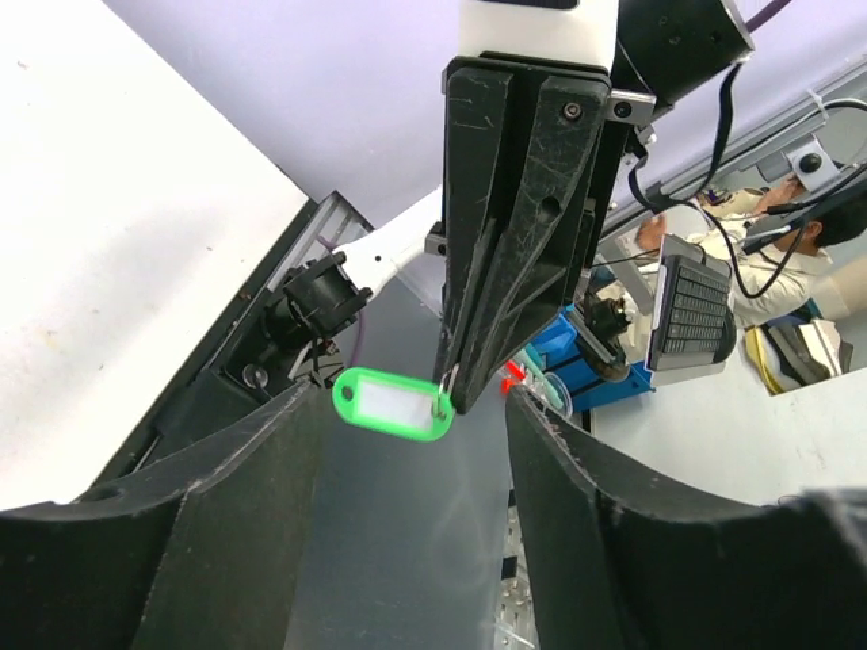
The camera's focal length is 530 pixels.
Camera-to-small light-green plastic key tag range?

approx. 19.6 centimeters

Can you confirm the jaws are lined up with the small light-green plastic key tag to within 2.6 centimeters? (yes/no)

no

